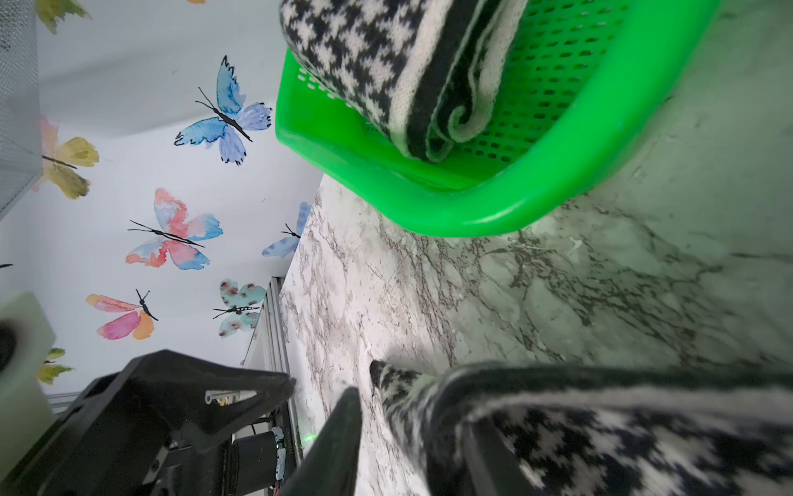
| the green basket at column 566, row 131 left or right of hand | right |
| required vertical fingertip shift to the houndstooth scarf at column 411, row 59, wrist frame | up 105 millimeters |
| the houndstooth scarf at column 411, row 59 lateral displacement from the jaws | right 5 millimeters |
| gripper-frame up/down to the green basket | up 81 millimeters |
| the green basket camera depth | 68 millimeters |
